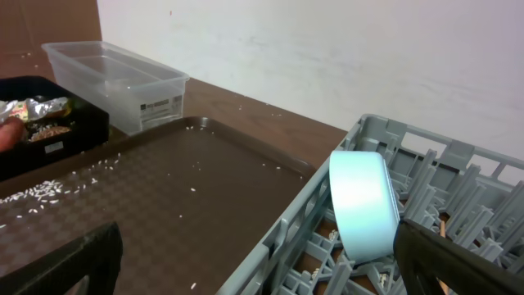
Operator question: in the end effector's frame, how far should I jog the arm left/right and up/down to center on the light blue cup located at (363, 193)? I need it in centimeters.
Go 8.9 centimeters to the right and 6.2 centimeters down.
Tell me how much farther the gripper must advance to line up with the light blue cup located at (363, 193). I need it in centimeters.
Approx. 12.1 centimeters.
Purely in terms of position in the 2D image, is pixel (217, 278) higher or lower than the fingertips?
Pixel (217, 278) is lower in the 2D image.
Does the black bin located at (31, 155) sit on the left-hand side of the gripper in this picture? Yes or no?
Yes
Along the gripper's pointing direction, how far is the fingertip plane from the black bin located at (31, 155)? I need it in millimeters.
Looks like 240 millimeters.
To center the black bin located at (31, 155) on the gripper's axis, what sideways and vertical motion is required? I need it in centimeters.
The alignment correction needed for the black bin located at (31, 155) in the gripper's own frame is 30.6 centimeters to the left and 8.6 centimeters down.
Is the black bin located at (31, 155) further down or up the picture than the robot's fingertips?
In the picture, the black bin located at (31, 155) appears further up.
